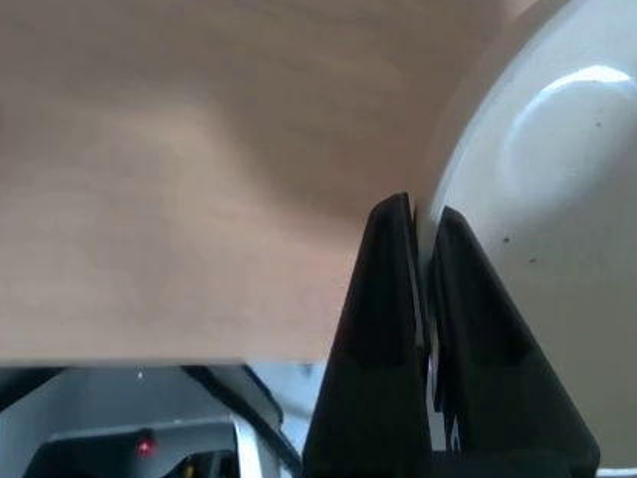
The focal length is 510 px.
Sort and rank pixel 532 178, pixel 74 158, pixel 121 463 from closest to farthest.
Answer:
pixel 74 158
pixel 532 178
pixel 121 463

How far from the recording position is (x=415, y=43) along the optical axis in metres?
0.163

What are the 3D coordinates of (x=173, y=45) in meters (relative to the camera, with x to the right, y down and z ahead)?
(-0.034, -0.046, 0.124)

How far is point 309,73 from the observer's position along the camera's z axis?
0.472ft

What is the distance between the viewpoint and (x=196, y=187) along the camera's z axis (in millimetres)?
131

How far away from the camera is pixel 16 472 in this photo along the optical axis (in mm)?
641

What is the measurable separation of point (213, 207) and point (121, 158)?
0.080 feet

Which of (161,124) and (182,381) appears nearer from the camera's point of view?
(161,124)

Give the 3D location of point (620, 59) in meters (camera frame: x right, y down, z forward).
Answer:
(0.082, -0.049, 0.127)

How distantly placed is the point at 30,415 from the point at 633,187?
69.6cm

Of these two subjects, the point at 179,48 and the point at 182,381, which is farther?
the point at 182,381

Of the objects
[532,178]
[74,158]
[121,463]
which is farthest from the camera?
[121,463]

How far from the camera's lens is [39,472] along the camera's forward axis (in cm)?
66.4

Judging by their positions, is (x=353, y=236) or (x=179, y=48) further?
(x=353, y=236)

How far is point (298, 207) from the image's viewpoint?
0.147 meters

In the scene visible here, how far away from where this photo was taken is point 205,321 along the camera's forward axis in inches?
5.48

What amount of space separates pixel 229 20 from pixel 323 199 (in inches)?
2.12

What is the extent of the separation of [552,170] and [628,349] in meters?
0.062

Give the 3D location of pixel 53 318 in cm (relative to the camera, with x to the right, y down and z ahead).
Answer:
(-5.8, 1.8, 11.9)

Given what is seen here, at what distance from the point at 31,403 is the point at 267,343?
60.5 cm

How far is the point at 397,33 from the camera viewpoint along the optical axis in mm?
159

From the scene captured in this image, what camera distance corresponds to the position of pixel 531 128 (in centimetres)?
13.8
